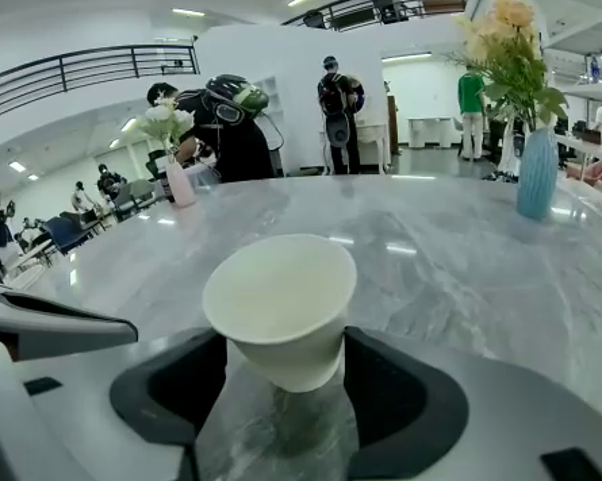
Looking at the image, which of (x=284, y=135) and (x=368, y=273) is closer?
(x=368, y=273)

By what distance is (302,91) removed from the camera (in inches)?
118.28

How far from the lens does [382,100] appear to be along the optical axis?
2.685m

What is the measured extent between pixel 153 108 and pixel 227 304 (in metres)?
0.603

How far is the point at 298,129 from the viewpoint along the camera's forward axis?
3376mm

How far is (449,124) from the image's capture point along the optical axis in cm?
375.7

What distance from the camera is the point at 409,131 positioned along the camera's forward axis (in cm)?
423.0

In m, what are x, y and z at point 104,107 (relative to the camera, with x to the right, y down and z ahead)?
(-3.510, -2.413, 2.303)

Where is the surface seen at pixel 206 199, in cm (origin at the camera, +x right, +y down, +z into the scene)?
(-27.4, -11.9, 54.8)

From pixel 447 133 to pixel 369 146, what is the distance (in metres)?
2.765

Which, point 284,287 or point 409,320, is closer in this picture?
point 284,287

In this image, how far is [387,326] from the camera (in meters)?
0.140

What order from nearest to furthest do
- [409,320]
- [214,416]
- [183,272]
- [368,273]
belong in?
[214,416] → [409,320] → [368,273] → [183,272]

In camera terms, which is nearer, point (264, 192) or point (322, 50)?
point (264, 192)

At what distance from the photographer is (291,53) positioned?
8.918 feet

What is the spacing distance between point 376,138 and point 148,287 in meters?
3.187

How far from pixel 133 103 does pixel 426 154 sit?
6.029 m

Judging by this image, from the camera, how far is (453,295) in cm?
14.8

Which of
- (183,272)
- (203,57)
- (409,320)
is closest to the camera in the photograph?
(409,320)

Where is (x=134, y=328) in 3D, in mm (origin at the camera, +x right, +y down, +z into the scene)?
(-114, 64, 110)

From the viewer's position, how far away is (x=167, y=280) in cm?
22.8

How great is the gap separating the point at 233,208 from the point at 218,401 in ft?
1.230

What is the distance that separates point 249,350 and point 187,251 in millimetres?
265
